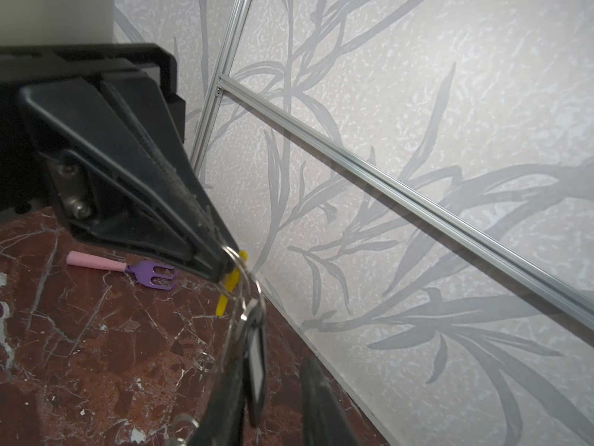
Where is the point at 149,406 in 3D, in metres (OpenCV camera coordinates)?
(-0.219, 0.255, 0.348)

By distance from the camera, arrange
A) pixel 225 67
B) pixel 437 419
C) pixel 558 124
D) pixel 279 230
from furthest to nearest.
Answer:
pixel 225 67, pixel 279 230, pixel 437 419, pixel 558 124

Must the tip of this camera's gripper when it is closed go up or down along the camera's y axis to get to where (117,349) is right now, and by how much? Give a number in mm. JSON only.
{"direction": "down", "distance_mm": 144}

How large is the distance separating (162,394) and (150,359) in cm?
5.9

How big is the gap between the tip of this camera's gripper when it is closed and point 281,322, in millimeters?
555

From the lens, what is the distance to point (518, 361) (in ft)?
1.44

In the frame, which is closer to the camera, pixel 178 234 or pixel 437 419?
pixel 178 234

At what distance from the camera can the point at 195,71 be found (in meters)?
0.70

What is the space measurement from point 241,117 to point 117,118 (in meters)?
0.71

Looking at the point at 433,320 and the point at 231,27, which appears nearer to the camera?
the point at 433,320

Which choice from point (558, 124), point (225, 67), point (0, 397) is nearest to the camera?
point (0, 397)

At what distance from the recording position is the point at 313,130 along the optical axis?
1.861 ft

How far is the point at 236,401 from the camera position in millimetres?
69

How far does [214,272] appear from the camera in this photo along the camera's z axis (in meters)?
0.09

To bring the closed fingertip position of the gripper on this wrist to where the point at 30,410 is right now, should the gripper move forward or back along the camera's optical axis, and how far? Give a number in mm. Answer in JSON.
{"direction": "forward", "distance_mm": 184}

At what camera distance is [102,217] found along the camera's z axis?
103mm

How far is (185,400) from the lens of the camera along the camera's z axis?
0.38 metres

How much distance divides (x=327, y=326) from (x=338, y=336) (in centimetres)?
3.1

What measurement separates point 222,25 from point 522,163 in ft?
2.47

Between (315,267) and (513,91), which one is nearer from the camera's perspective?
(513,91)

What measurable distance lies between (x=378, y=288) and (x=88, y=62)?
55.9 cm

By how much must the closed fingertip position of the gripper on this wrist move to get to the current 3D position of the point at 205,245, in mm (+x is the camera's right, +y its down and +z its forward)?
(-21, -44, -8)

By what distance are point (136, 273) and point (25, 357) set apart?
0.690ft

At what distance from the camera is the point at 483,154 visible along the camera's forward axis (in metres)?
0.45

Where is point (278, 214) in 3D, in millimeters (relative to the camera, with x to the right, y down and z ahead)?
(-53, -21, 684)

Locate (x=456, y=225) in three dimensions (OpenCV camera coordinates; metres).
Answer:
(0.257, 0.004, 0.439)

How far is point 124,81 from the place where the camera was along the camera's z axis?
0.292ft
